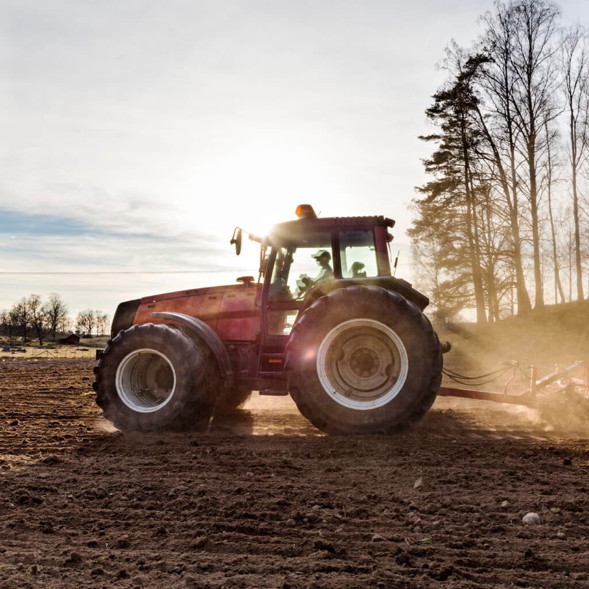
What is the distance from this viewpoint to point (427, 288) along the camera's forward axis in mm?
28625

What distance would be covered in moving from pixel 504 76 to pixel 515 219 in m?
5.80

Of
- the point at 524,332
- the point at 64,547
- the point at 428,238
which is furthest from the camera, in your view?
the point at 428,238

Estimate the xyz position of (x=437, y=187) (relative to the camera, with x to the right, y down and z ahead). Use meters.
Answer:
(6.66, -4.97, 27.08)

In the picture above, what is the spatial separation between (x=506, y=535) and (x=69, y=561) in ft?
7.90

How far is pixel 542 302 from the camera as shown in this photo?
2316 cm

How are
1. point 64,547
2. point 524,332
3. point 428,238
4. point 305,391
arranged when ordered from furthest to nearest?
point 428,238 > point 524,332 > point 305,391 > point 64,547

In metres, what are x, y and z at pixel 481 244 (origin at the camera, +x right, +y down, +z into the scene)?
(8.10, -2.18, 25.16)

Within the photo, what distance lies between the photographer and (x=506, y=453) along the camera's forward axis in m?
5.34

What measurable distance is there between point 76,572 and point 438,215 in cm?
2547

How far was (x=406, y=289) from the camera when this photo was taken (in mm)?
6371

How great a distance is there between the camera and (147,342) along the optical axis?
21.3 feet

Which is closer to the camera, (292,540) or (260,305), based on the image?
(292,540)

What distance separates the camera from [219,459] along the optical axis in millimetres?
5078

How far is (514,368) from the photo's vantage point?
866cm

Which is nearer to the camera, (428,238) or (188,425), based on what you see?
(188,425)

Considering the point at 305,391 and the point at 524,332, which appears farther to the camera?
the point at 524,332

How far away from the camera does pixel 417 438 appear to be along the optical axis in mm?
6051

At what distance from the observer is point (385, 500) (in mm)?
3957

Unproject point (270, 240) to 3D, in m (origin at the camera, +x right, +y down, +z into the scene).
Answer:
(-0.28, -0.64, 6.85)

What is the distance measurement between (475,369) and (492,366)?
1461mm

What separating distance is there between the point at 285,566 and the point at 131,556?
32.6 inches

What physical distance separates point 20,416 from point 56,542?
190 inches
